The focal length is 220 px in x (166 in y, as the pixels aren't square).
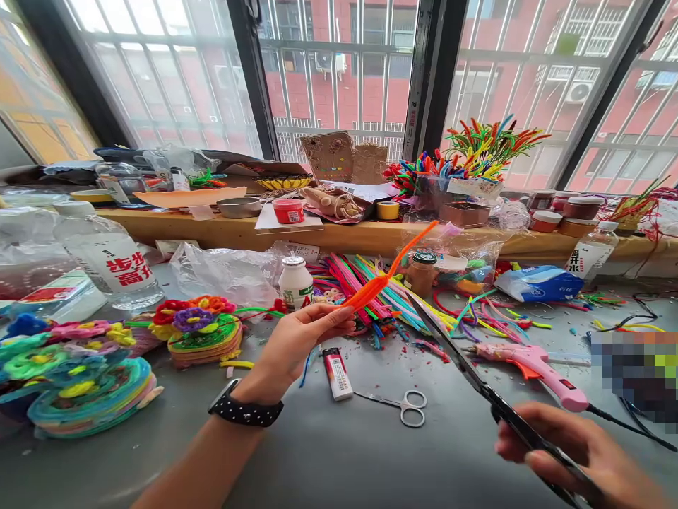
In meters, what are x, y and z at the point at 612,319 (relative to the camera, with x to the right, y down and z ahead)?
(0.547, 0.176, 0.347)

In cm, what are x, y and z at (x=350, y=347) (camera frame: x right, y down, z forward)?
(2.0, 18.7, 34.6)

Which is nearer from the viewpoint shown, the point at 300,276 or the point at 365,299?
the point at 365,299

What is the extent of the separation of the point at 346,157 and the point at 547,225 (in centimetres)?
89.7

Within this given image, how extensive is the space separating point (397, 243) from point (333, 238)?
0.158 metres

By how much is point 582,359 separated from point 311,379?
16.05 inches

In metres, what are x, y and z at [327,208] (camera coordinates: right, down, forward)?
(-0.024, -0.153, 0.571)

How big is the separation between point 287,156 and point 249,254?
0.934 metres

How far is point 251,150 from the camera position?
121.7 centimetres

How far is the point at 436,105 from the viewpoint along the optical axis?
81.6 centimetres

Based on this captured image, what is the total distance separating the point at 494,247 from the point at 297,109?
1.173m

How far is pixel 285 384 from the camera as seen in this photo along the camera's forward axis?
214 millimetres

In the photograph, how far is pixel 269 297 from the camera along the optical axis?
424 mm

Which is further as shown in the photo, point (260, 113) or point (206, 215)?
point (260, 113)

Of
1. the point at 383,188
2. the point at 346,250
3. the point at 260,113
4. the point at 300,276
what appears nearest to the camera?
the point at 300,276

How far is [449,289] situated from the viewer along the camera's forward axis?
0.466 m

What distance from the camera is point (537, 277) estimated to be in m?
0.373

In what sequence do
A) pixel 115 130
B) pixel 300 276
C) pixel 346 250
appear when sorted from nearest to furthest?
pixel 300 276
pixel 346 250
pixel 115 130

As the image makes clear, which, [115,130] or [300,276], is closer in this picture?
[300,276]

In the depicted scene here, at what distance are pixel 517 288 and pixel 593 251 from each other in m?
0.226

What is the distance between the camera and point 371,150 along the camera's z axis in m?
0.998

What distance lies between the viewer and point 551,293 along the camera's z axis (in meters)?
0.381

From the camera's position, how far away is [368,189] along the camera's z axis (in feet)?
2.795
